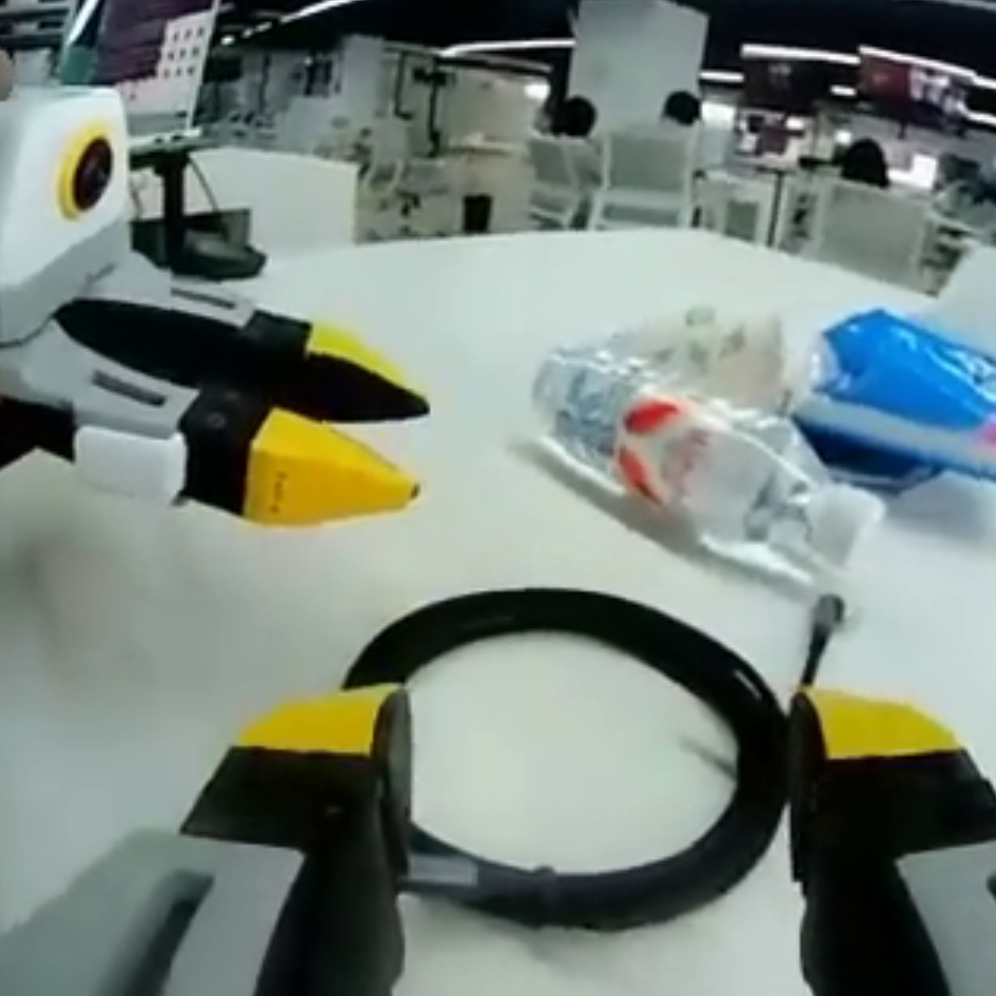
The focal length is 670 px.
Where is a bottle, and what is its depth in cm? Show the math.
Position in the image: (731, 469)
Opposite edges: (666, 511), (731, 407)
Apparent size = √((731 - 666)² + (511 - 407)²) = 123 px
Physical size ≈ 5.3 cm
Distance = focal length × physical size / apparent size = 670 × 5.3 / 123 = 28.9 cm
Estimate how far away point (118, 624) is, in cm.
18.4
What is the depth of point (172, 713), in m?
0.16
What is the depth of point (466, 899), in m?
0.12
